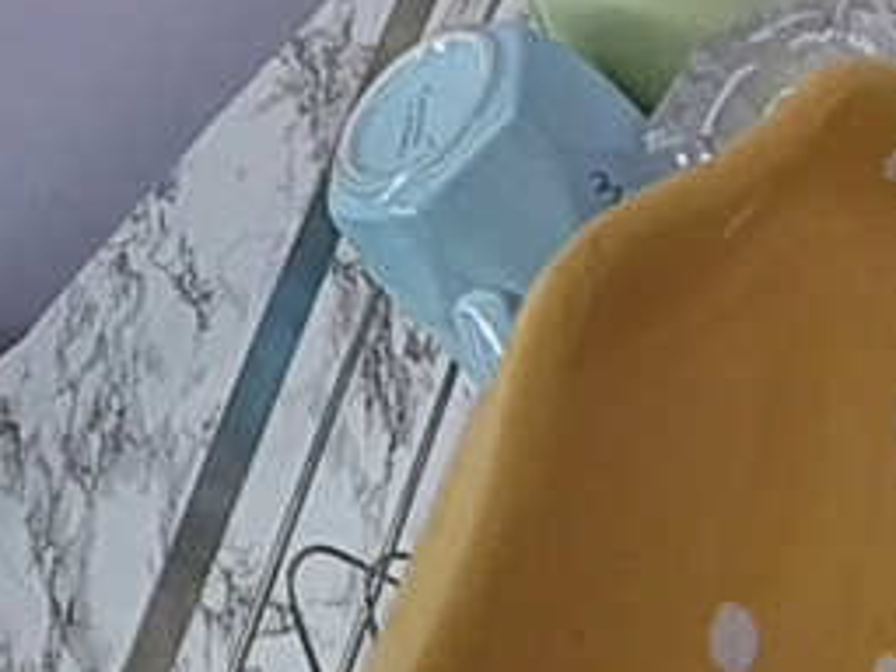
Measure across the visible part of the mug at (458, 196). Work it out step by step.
Actual size: about 6.8 cm
Edge pixels: (385, 286), (575, 53)
Size in the image = sqrt((575 - 385)^2 + (286 - 53)^2) = 301 px
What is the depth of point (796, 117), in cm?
11.2
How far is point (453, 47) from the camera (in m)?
0.268
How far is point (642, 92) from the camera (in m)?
0.283
